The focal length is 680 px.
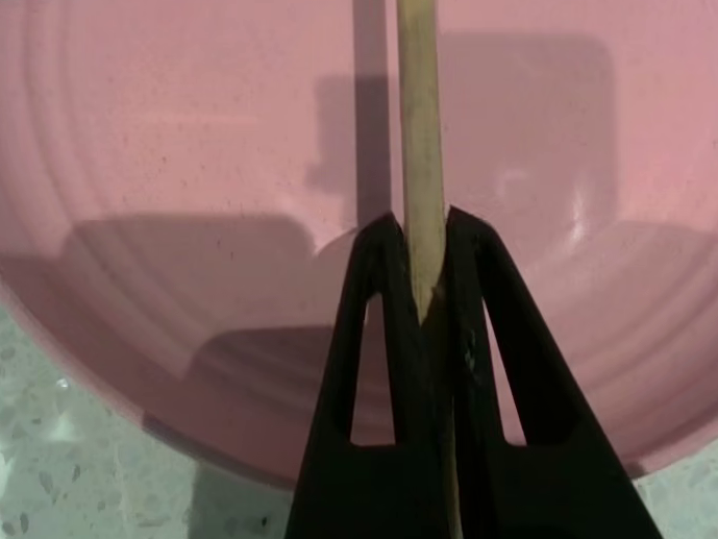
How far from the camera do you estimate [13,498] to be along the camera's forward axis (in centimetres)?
13.5

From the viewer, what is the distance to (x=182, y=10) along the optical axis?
0.154 metres

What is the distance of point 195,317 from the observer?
139 millimetres

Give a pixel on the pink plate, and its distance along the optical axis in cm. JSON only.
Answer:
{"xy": [642, 199], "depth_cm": 14.9}

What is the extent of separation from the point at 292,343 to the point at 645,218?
0.268 feet

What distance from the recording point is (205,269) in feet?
0.468

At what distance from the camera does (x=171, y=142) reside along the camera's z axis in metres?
0.147

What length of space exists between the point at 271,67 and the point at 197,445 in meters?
0.084

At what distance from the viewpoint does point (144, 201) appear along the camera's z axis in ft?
0.472

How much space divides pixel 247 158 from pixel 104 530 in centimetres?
8.1

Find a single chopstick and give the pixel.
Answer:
[415, 94]

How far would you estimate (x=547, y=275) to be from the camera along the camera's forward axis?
0.147 m

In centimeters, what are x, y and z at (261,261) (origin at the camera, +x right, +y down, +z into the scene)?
(-2.1, -0.2, 14.4)

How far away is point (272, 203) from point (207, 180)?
0.048 ft

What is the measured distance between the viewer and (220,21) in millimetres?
154

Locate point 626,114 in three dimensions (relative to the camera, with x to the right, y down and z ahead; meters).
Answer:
(0.060, -0.035, 0.152)
